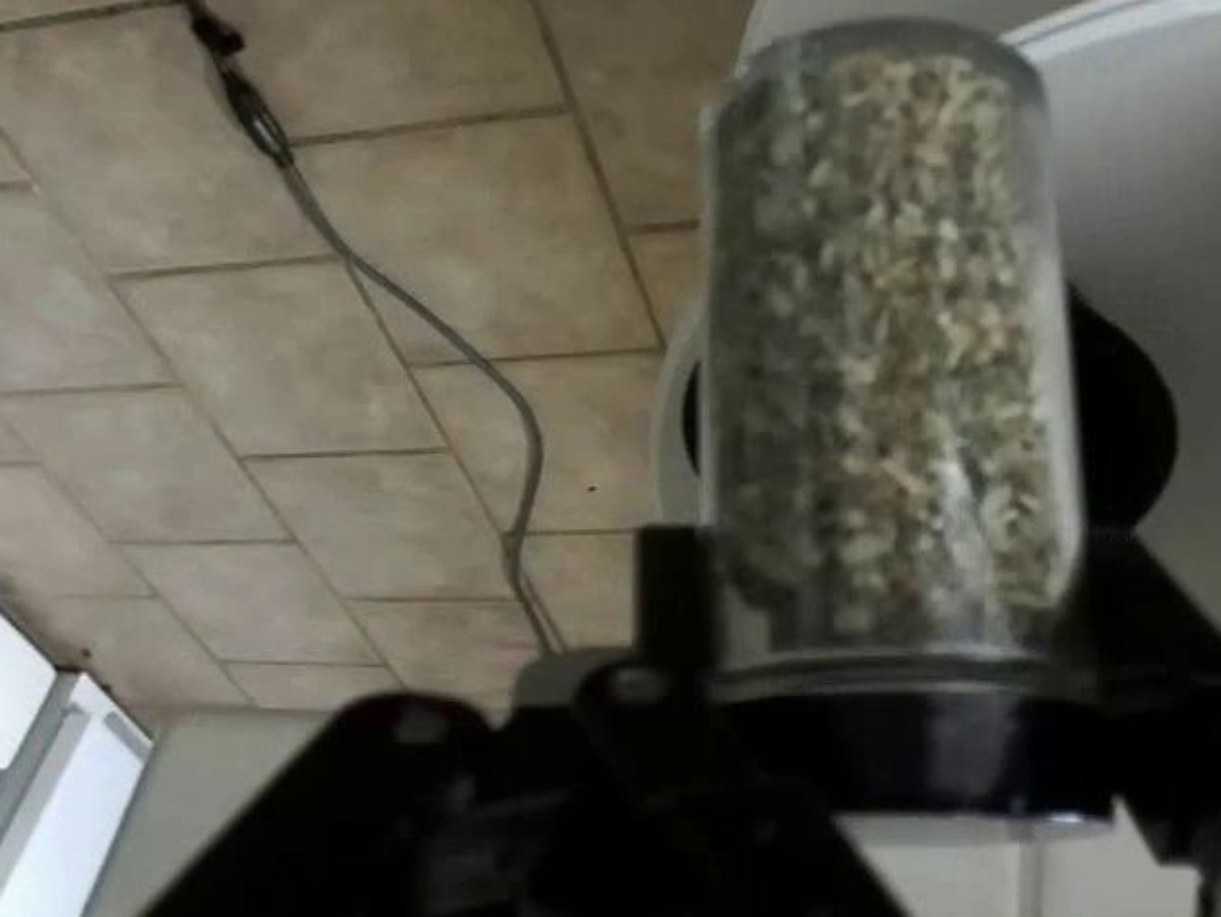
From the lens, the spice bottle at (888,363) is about 139 mm away.
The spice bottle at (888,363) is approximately 37 mm in width.
